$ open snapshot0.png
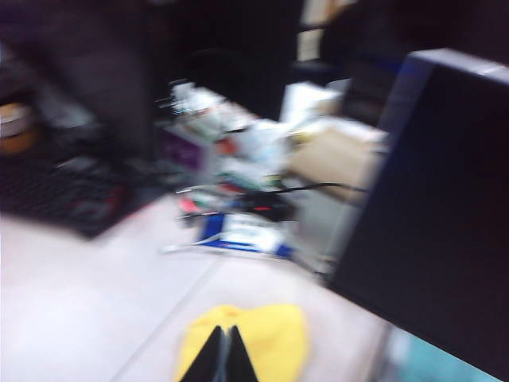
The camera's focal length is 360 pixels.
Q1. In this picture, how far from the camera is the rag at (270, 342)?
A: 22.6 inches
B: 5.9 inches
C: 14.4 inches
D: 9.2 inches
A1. A

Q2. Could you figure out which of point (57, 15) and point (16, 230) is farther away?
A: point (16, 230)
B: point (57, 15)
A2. A

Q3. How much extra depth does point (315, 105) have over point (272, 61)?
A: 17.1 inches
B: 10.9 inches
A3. A

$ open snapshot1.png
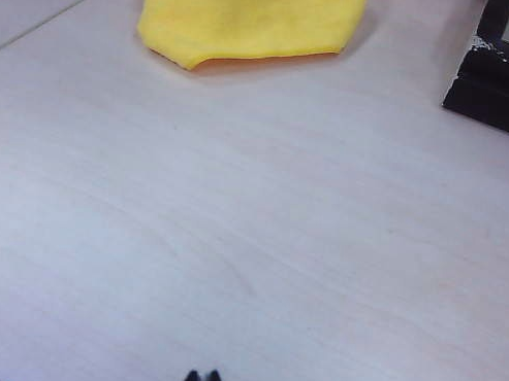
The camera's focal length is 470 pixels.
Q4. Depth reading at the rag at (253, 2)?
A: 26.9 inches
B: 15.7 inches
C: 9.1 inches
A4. B

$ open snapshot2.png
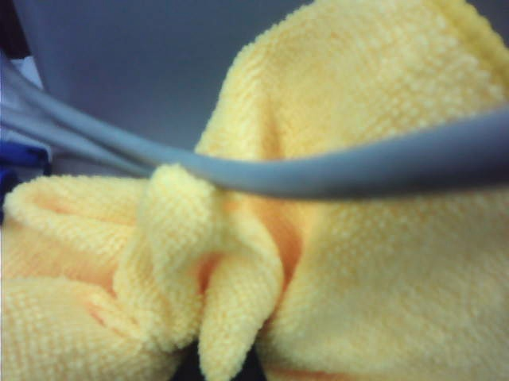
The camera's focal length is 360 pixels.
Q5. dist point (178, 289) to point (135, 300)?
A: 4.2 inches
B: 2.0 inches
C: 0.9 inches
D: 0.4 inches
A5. D

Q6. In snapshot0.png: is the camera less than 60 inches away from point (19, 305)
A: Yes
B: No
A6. A

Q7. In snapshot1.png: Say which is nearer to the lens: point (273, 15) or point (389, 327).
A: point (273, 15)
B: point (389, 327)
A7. B

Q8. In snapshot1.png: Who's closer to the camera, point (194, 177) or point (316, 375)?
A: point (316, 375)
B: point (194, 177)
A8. A

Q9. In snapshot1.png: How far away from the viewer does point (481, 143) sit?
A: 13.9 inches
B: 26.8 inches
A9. A

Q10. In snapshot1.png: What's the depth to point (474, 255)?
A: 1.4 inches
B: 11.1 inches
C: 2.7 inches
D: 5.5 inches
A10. B

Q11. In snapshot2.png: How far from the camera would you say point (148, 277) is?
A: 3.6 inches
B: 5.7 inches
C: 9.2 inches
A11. A

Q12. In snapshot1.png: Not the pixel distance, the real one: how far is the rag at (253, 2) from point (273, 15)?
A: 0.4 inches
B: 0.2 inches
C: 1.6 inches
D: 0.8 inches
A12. D

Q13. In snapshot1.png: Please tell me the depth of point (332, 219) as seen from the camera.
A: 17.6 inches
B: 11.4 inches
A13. B

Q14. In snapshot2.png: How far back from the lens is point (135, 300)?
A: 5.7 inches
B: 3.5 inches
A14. B

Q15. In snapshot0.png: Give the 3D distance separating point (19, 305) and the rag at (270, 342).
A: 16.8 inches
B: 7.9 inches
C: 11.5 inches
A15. A

